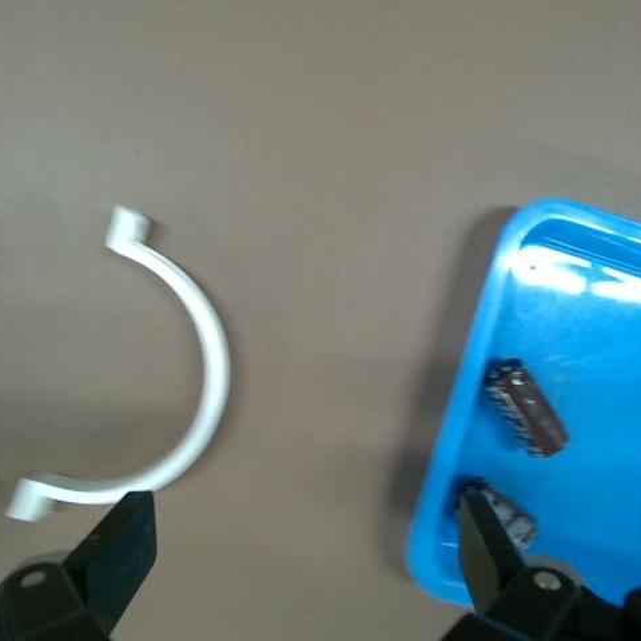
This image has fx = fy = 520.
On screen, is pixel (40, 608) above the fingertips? no
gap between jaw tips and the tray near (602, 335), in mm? 275
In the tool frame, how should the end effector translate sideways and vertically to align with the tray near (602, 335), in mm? right by 191 / up by 39
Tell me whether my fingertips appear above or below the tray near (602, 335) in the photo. below
